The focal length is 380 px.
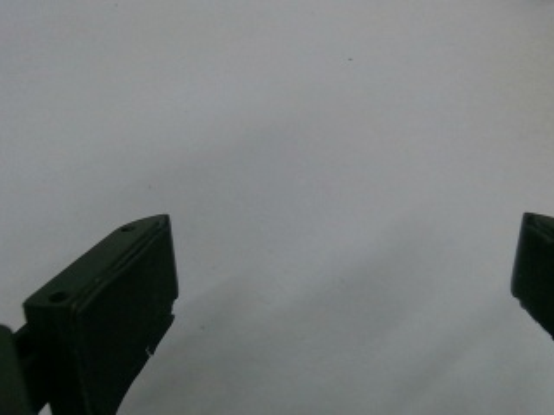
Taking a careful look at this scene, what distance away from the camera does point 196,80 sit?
0.592ft

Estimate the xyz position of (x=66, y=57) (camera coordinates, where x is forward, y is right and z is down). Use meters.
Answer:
(0.186, -0.100, -0.072)

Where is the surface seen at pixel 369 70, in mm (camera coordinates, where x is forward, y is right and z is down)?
(189, 48, -70)

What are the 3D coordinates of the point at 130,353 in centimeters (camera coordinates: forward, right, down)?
(7.2, -2.7, 2.7)

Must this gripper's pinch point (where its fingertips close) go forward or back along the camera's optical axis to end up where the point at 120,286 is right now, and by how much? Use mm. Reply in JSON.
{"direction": "back", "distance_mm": 44}

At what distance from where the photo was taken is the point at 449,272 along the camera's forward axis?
12.9 centimetres

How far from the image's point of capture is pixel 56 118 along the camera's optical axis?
16.5cm

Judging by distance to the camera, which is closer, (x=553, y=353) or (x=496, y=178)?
(x=553, y=353)

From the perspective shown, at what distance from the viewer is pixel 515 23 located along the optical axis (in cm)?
21.7

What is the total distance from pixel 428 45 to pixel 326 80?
0.068 metres

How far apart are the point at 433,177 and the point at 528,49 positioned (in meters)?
0.122

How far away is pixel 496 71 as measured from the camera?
19.1 cm

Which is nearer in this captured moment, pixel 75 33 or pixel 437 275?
pixel 437 275

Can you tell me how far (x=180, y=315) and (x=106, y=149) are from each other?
78 mm

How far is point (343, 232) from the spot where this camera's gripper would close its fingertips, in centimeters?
2.6

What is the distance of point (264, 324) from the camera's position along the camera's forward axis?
4.70 inches

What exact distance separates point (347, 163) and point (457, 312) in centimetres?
7.1

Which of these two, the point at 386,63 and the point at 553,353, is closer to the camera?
the point at 553,353

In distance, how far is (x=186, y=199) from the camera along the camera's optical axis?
14.4cm

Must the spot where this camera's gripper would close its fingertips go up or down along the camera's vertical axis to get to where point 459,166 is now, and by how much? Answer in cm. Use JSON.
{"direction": "up", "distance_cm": 2.5}

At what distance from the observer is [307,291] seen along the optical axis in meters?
0.125

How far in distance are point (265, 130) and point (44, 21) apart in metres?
0.135

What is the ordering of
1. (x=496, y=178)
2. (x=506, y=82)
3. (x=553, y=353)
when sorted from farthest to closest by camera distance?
1. (x=506, y=82)
2. (x=496, y=178)
3. (x=553, y=353)

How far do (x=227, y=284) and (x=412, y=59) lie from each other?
0.153 meters

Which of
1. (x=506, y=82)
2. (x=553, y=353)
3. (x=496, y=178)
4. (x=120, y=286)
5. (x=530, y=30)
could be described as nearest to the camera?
(x=120, y=286)

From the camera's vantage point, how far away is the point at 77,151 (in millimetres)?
156

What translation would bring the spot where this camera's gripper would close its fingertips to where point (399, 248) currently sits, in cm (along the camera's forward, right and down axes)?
(2.2, 2.6, 0.7)
